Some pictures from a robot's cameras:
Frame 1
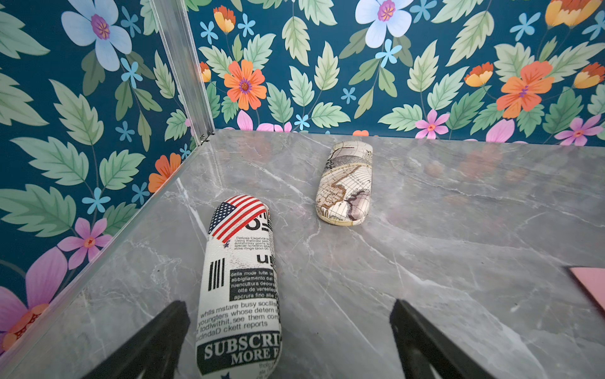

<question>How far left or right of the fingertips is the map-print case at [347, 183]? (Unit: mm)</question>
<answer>right: 62 millimetres</answer>
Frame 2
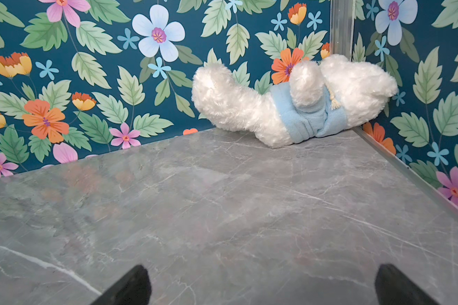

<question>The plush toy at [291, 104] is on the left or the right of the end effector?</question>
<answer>right</answer>
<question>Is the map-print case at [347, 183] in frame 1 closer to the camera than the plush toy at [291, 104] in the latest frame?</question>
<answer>yep</answer>
